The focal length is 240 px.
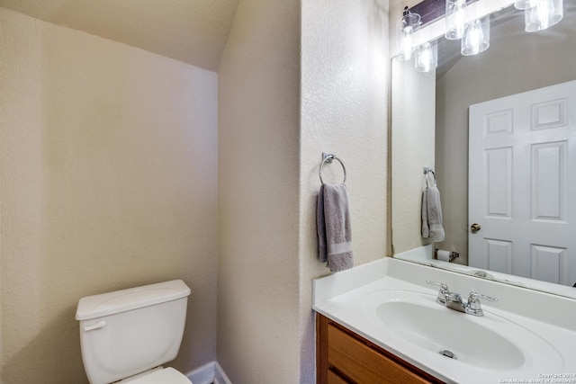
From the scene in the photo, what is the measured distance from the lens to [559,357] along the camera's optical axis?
2.23ft

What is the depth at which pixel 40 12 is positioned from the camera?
1.11 metres

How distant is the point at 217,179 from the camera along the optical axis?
1.62m

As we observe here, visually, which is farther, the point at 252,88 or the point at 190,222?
the point at 190,222

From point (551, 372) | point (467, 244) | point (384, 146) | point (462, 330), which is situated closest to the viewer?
point (551, 372)

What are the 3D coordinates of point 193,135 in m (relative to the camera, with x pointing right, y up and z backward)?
(-0.60, 0.36, -1.54)

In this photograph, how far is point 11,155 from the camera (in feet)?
3.57

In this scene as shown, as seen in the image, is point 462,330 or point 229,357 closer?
point 462,330

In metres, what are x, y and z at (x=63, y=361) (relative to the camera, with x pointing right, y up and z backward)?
(-1.13, -0.85, -1.21)

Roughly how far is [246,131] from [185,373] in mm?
1566

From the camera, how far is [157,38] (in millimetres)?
1342

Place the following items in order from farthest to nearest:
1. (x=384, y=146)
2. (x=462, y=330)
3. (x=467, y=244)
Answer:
(x=384, y=146)
(x=467, y=244)
(x=462, y=330)

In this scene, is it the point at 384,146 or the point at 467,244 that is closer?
the point at 467,244

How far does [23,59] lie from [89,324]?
1238 millimetres

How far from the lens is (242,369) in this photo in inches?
52.0

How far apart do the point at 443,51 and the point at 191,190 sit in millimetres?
1559

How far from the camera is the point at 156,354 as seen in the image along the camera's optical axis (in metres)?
1.21

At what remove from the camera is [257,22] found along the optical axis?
118cm

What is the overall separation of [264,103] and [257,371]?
4.29 ft

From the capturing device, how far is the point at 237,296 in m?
1.38

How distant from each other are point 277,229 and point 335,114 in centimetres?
56

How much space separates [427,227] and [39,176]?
1922 millimetres

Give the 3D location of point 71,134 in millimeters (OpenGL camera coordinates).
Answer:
(-1084, 288, -1203)
